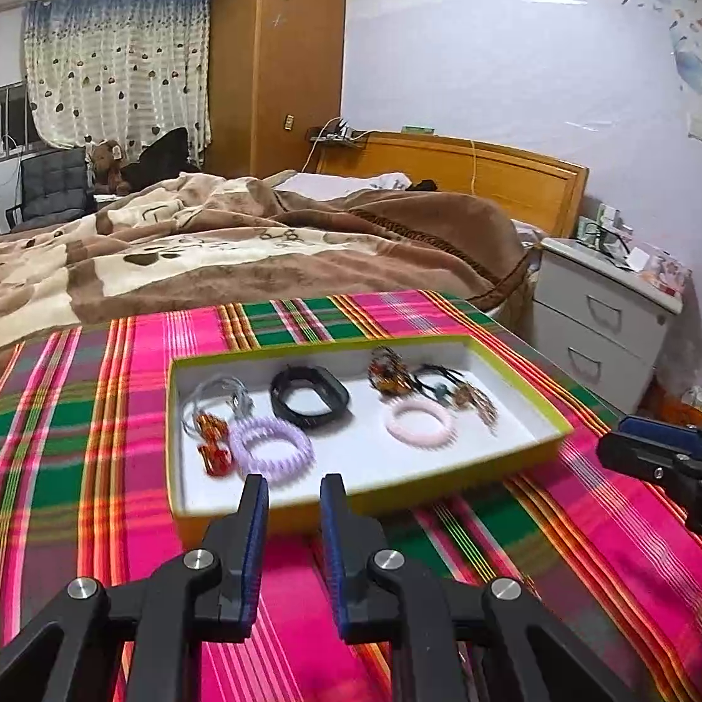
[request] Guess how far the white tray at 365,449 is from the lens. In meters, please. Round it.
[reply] 0.26 m
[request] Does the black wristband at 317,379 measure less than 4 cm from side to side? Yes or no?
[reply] no
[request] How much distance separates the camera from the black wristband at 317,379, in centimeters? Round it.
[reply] 31 cm
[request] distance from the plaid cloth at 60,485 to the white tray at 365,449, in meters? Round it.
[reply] 0.21 m
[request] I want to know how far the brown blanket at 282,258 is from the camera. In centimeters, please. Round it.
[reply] 80 cm
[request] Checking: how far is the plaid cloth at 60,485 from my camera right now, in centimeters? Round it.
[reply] 21 cm
